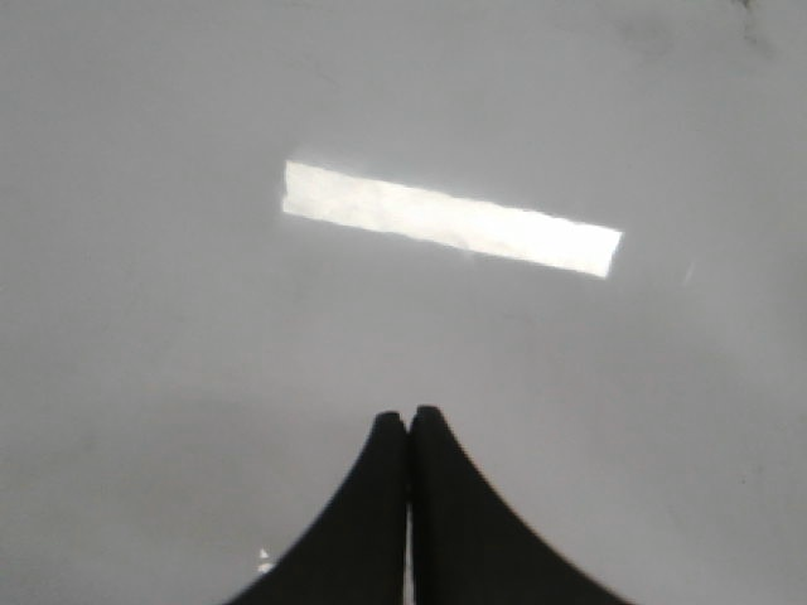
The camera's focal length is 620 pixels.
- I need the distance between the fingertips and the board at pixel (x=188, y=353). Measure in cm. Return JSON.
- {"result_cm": 12.4}
